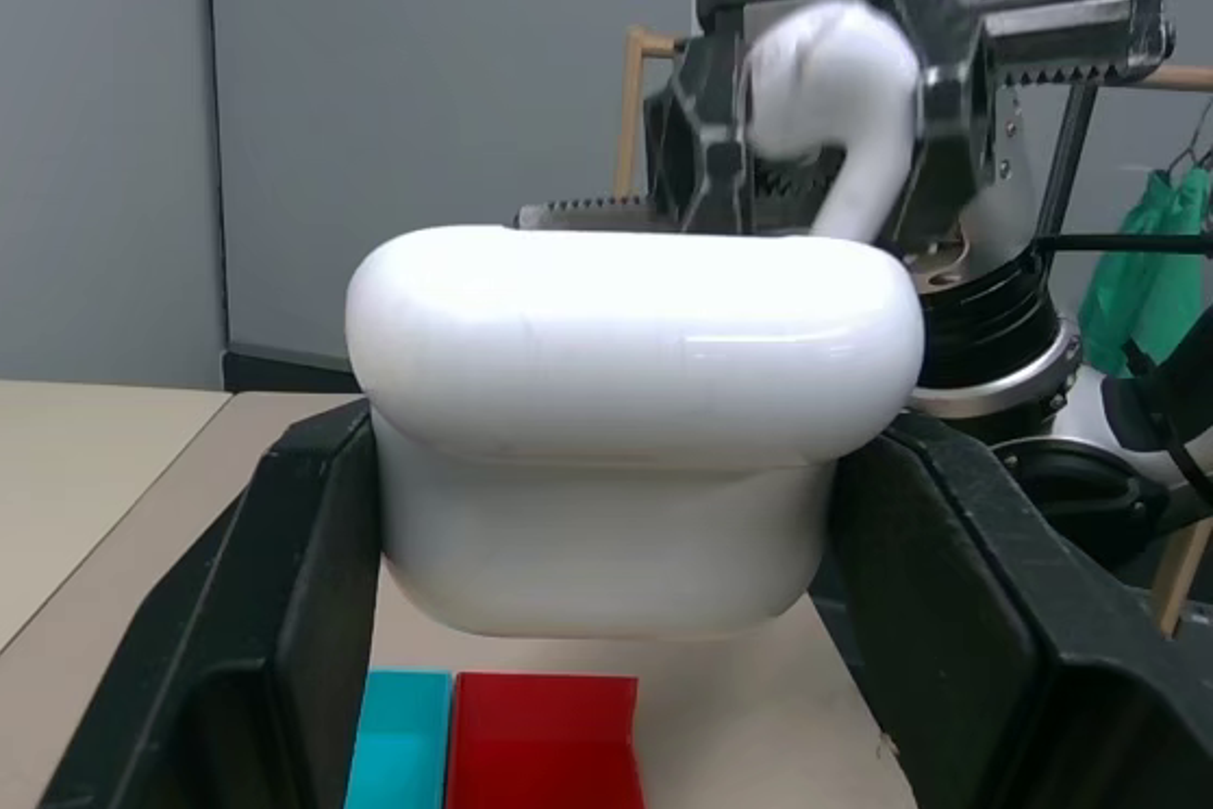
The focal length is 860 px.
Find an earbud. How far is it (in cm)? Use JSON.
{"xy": [842, 98], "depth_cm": 11.9}
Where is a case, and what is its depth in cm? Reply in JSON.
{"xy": [638, 431], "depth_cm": 7.4}
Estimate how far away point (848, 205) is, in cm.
11.7
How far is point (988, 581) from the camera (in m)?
0.063
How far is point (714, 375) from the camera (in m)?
0.072
